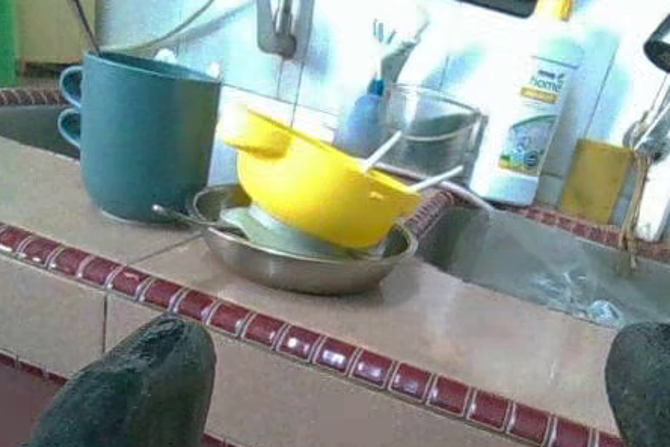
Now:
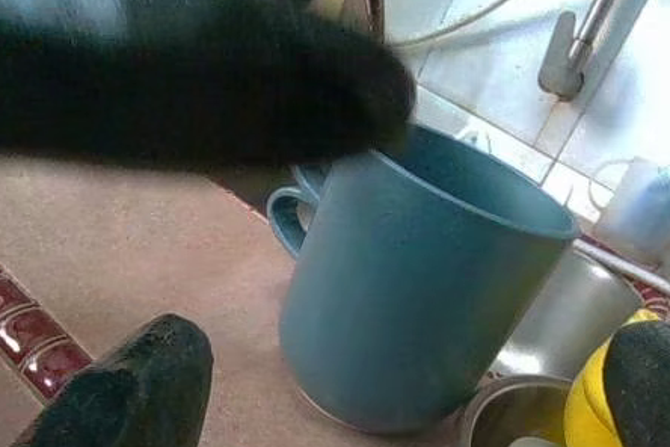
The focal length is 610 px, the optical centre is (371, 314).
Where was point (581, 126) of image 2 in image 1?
[305, 74]
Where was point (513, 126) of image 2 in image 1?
[258, 86]
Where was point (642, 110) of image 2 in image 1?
[340, 53]
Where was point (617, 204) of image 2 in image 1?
[342, 122]
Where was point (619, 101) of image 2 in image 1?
[324, 51]
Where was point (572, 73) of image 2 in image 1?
[283, 35]
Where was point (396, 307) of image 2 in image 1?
[136, 138]
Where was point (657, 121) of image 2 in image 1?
[353, 58]
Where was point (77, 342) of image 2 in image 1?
out of view
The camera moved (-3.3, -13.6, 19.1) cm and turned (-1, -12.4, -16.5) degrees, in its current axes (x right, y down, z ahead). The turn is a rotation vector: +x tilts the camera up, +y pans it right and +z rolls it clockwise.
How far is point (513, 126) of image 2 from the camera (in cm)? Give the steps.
Same point in image 1: (258, 86)
Lens distortion: small
With the camera's turn undone = (258, 86) rotated by (1, 12.4, 16.5) degrees = (460, 71)
Disparity in y = 71 - 126 = -55 px
Pixels from centre = 71 - 314 = -243 px
Depth = (focal length × move down - pixels from centre × move ahead) / disparity = (610 × (-13.6) - (-243) × 19.1) / (-55) = (-8296 - (-4641.3)) / (-55) = -3654.7 / (-55) = 66.4 cm
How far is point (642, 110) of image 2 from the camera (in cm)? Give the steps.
Same point in image 1: (340, 53)
Lens distortion: small
With the camera's turn undone = (340, 53) rotated by (1, 12.4, 16.5) degrees = (552, 55)
Disparity in x = 552 - 642 = -90 px
Pixels from centre = 552 - 371 = 181 px
Depth = (focal length × move right - pixels from centre × move ahead) / disparity = (610 × (-3.3) - 181 × 19.1) / (-90) = (-2013 - 3457.1) / (-90) = -5470.1 / (-90) = 60.8 cm
